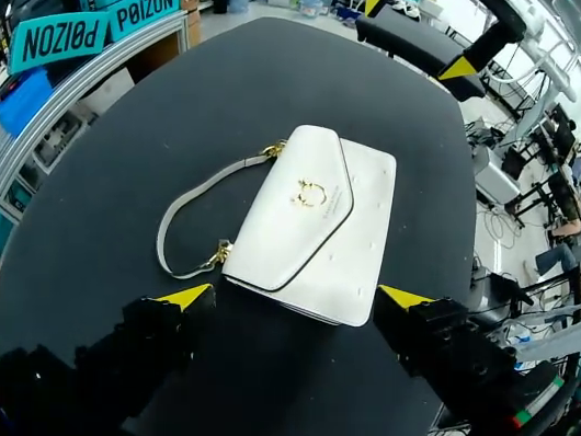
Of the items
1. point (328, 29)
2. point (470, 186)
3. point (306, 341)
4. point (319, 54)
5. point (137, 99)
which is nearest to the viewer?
point (306, 341)

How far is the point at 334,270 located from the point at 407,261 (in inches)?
5.39

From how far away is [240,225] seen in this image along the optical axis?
254 millimetres

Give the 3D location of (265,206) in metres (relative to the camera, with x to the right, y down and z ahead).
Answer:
(-0.022, -0.010, 0.208)

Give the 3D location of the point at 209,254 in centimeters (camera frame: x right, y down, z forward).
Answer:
(-8.6, 3.9, 23.5)

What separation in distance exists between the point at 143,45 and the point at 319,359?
1.003 m

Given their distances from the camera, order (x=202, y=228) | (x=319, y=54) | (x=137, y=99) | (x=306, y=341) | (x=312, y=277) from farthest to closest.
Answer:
(x=319, y=54) → (x=137, y=99) → (x=202, y=228) → (x=306, y=341) → (x=312, y=277)

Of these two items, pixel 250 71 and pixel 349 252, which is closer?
pixel 349 252

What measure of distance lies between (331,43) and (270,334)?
0.672m

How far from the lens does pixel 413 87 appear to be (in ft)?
1.538

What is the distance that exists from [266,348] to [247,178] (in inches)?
7.77

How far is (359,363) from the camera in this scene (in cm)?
20.9

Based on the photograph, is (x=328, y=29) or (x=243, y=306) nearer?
(x=243, y=306)

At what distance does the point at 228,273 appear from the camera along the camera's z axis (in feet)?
0.600

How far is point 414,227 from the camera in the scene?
290 mm

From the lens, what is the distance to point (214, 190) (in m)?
0.267

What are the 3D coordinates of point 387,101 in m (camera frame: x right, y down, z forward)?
(0.201, -0.241, 0.407)

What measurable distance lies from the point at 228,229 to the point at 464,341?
0.236 meters

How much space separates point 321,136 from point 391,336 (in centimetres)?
22.3

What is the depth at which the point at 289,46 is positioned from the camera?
0.450m

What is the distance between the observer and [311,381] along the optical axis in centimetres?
19.6

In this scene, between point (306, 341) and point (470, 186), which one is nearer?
point (306, 341)

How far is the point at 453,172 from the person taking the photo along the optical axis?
0.356 m
